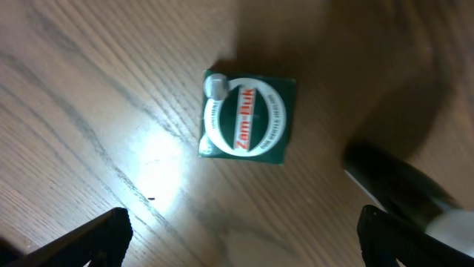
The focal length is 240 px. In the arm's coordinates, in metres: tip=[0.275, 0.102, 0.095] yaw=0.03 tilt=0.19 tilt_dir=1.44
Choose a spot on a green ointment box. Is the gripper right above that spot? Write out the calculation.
Green ointment box: pixel (246, 124)
Spot straight below the gripper: (234, 151)
Error right in the picture: about 0.009 m
Error up in the picture: about 0.020 m
Picture right, in the arm's axes = (cos(yaw), sin(yaw)) = (cos(0.03), sin(0.03)) = (1.000, 0.030)
Picture up, in the arm's axes = (-sin(yaw), cos(yaw)) = (-0.030, 1.000)
Move = error right * picture right + error up * picture up = 0.009 * (1.000, 0.030) + 0.020 * (-0.030, 1.000) = (0.008, 0.020) m
Target = tip + move = (0.275, 0.102) + (0.008, 0.020) = (0.283, 0.122) m
Distance to move = sqrt(0.008^2 + 0.020^2) = 0.022 m
Lined up (within 0.02 m)? 0.022 >= 0.02, so no
